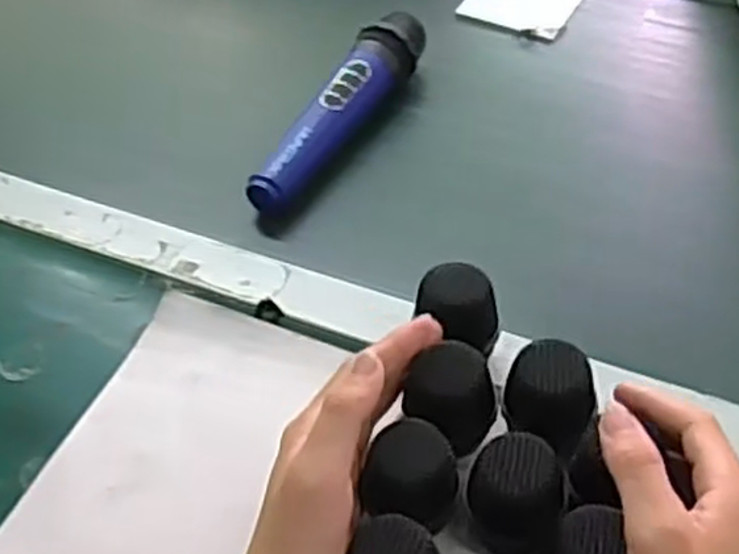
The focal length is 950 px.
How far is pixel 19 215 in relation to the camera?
0.65 metres

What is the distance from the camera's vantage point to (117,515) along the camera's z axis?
48.7 centimetres

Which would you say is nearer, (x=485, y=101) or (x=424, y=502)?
(x=424, y=502)

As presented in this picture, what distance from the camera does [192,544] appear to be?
47.2 cm

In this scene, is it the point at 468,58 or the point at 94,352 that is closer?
the point at 94,352

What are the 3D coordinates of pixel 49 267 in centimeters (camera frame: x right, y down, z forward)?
(-20.2, -0.6, 60.3)

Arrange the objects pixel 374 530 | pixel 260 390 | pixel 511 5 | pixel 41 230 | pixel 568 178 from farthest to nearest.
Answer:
1. pixel 511 5
2. pixel 568 178
3. pixel 41 230
4. pixel 260 390
5. pixel 374 530

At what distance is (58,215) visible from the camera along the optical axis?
25.36 inches

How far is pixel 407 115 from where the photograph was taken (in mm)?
713

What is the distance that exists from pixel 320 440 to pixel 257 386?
6.04 inches

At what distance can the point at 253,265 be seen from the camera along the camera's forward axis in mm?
606

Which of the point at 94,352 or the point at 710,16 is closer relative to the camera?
the point at 94,352

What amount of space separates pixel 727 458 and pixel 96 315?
14.47 inches

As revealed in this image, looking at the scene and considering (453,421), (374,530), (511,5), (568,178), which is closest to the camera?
(374,530)

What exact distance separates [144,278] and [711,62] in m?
0.50

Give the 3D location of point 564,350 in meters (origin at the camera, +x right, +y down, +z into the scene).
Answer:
(0.099, 0.037, 0.476)

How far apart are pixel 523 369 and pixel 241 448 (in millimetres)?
156

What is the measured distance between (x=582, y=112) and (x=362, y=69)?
18.1cm

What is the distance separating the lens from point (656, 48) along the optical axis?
764 mm

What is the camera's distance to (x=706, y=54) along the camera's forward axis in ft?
2.55

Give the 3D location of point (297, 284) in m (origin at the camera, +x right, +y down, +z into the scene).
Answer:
(-0.045, 0.005, 0.585)

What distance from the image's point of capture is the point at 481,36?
2.543 feet

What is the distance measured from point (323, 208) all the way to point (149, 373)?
199 mm
